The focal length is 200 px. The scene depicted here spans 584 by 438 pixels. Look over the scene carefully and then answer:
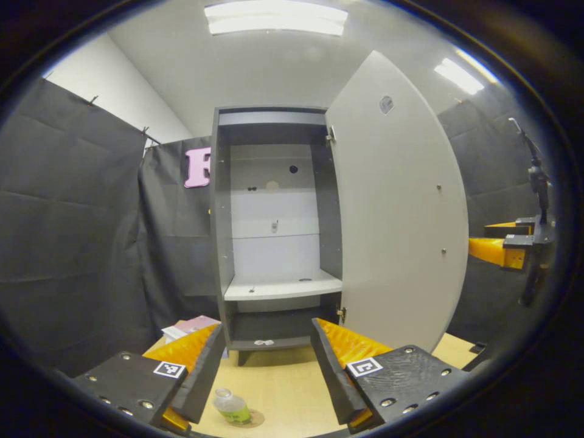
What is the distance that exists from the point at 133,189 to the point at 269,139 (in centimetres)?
98.3

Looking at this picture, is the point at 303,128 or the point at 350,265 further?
the point at 303,128

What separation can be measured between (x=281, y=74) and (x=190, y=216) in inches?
86.53

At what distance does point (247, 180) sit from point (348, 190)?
47.8 centimetres

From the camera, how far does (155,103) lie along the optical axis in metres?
1.597

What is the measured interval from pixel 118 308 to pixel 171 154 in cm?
125.4

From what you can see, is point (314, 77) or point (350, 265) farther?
point (314, 77)

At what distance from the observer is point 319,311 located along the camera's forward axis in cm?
77.0

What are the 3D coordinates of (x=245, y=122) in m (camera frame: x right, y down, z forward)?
(-0.145, -0.374, 0.573)

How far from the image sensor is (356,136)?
0.447 m

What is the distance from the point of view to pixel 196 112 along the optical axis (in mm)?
2338

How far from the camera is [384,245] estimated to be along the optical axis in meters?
0.382

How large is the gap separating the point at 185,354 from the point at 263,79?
275.1 cm

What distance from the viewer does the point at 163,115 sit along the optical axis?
184.8 cm

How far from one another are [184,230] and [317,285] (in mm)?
875

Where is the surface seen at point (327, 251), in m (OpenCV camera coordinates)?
(0.143, 0.144, 0.749)

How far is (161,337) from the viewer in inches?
33.16

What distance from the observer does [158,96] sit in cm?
163.9

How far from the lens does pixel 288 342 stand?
0.527 m

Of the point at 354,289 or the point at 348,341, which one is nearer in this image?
the point at 348,341

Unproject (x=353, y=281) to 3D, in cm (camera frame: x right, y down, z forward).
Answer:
(17.4, 19.3, 49.8)

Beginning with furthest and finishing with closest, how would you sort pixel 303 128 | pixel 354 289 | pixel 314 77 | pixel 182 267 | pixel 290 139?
1. pixel 314 77
2. pixel 182 267
3. pixel 290 139
4. pixel 303 128
5. pixel 354 289

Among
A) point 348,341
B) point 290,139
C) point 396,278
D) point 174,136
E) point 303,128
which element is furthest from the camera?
point 174,136
